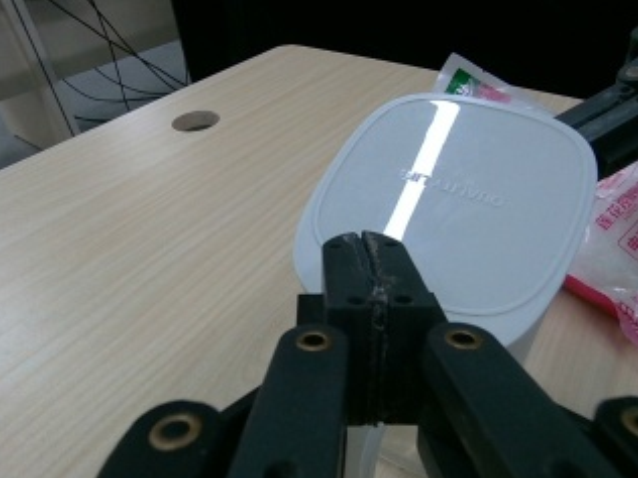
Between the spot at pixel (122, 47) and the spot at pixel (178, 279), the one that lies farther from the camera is the spot at pixel (122, 47).
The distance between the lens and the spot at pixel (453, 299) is 4.4 in.
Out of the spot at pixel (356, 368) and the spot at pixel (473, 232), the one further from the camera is the spot at pixel (473, 232).
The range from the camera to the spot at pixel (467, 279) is 4.5 in.
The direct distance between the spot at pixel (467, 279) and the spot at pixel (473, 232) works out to 0.7 in.
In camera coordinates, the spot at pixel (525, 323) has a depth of 3.9 in.
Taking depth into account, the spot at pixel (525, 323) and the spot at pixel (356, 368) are 1.7 in apart.
